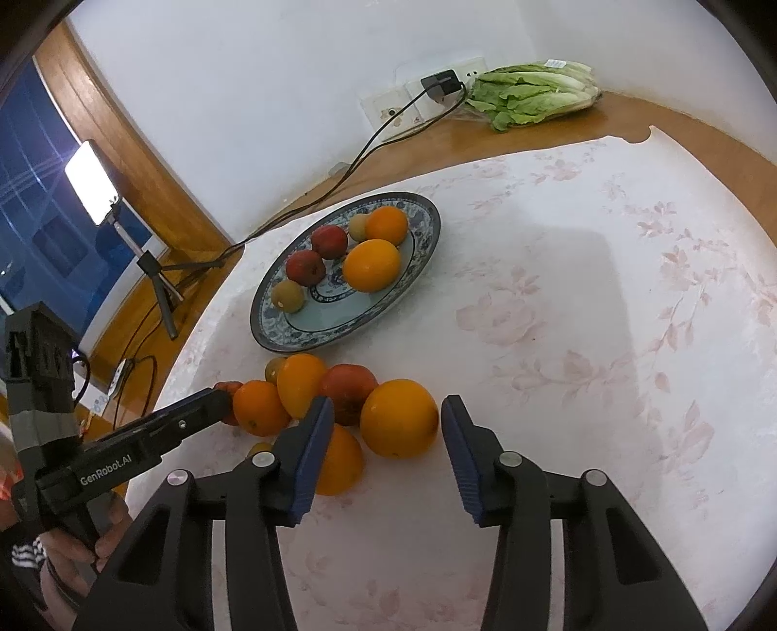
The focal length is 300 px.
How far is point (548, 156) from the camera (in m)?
0.22
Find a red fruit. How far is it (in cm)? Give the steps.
Location: (306, 268)
Edge pixels: (301, 250), (309, 286)
Size in pixels = √((309 - 301)² + (286 - 250)²) = 37 px
True size ≈ 3.0 cm
Distance from the camera = focal length × true size / size in pixels = 300 × 3.0 / 37 = 24.3 cm
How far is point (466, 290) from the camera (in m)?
0.18
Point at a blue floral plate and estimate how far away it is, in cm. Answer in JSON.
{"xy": [333, 312], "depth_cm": 21.2}
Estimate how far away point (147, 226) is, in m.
0.40
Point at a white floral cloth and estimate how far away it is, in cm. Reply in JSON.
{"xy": [595, 299], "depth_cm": 13.0}
